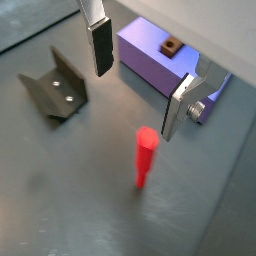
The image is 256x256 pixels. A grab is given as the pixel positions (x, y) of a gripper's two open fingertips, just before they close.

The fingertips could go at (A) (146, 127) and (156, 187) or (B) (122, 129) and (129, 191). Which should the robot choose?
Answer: A

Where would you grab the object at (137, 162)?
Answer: [[127, 150], [162, 160]]

